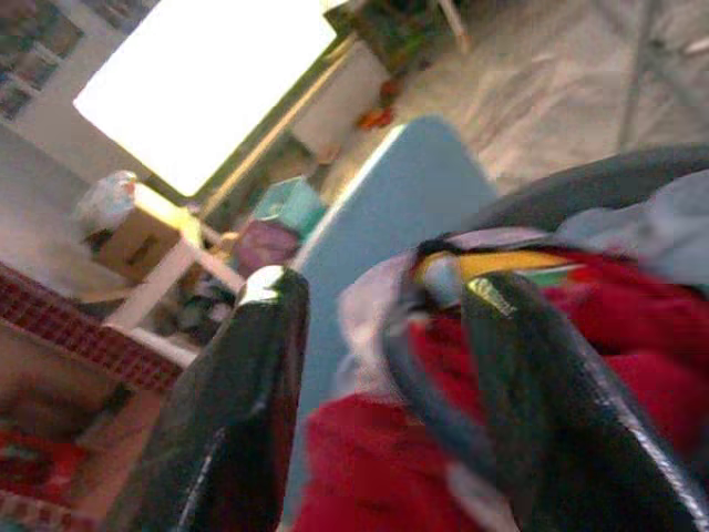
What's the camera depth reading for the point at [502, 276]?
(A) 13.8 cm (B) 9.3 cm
(B) 9.3 cm
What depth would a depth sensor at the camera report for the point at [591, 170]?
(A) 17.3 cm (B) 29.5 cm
(B) 29.5 cm
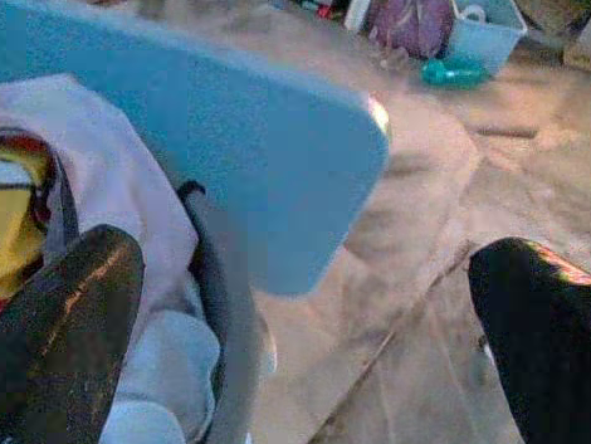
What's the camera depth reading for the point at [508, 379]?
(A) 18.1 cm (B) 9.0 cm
(B) 9.0 cm
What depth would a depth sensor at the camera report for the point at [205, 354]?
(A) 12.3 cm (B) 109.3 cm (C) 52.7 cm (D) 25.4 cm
(D) 25.4 cm
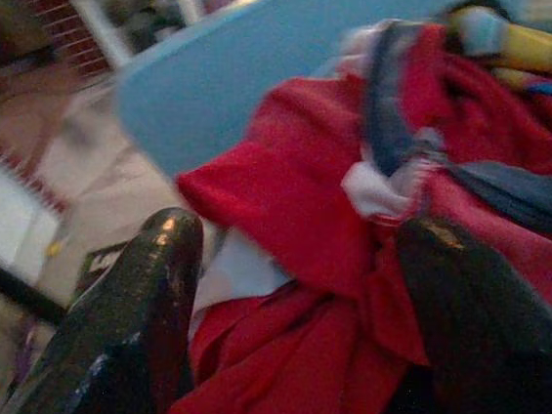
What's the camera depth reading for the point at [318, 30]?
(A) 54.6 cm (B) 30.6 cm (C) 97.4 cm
(B) 30.6 cm
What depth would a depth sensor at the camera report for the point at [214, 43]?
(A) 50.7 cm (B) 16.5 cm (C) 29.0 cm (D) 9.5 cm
(C) 29.0 cm
